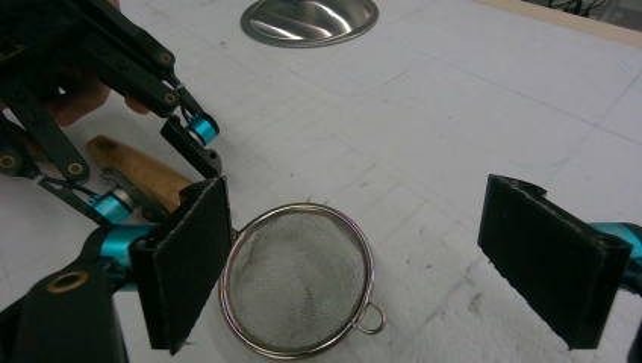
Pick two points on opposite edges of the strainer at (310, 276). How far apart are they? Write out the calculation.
Real span ≈ 7.2 cm
Opposite edges: (221, 306), (372, 256)
Span in pixels = √((372 - 221)² + (306 - 256)²) = 159 px
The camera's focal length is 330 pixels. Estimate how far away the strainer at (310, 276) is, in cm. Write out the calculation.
Depth = focal length · real span / span in pixels = 330 · 7.2 / 159 = 14.9 cm
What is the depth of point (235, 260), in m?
0.165
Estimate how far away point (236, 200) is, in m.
0.191
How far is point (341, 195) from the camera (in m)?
0.189
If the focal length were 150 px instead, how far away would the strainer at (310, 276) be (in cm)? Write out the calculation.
Depth = focal length · real span / span in pixels = 150 · 7.2 / 159 = 6.8 cm
